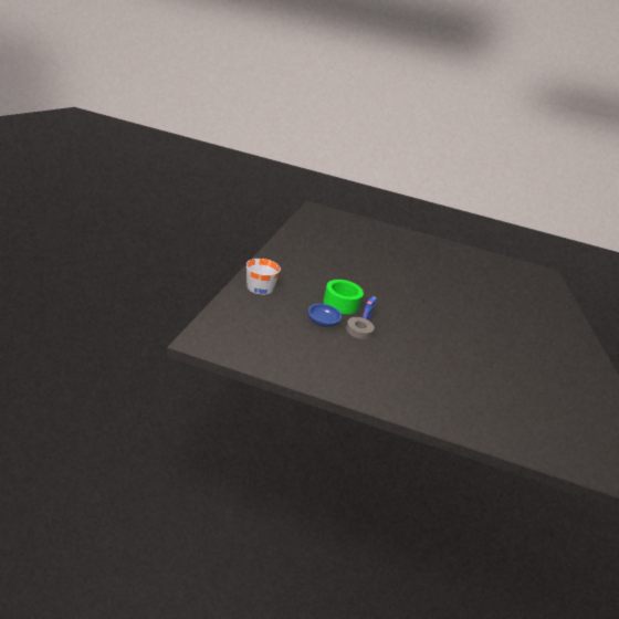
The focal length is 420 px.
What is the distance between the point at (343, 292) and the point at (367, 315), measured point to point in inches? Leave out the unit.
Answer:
5.2
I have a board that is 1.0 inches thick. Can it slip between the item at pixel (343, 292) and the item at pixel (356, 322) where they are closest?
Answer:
yep
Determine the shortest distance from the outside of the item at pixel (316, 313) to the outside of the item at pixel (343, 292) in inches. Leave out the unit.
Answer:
0.6
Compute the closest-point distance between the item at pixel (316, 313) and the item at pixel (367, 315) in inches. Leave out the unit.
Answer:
2.4
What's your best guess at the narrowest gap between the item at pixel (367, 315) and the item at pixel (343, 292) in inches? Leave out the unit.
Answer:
1.1
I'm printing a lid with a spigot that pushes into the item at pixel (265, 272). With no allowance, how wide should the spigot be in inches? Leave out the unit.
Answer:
3.6
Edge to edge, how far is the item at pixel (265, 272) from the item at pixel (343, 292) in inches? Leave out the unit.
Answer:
5.3
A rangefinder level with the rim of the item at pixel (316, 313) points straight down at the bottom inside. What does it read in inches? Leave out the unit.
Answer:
0.6
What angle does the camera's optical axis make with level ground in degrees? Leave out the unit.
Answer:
32
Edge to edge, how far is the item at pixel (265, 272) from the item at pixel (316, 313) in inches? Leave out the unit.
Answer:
4.9
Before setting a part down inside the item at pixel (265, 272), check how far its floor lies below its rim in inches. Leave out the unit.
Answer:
2.5
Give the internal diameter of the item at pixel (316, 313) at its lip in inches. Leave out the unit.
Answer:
3.1
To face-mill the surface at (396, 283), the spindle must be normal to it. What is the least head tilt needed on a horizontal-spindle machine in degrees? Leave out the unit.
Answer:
90
